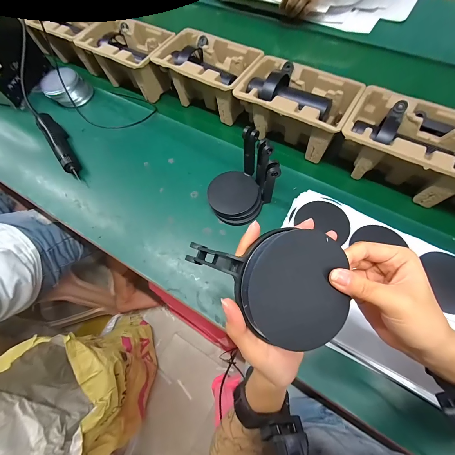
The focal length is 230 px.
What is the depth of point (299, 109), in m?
0.453
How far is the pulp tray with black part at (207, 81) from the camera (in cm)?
56.9
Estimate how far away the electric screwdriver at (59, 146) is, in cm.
56.4
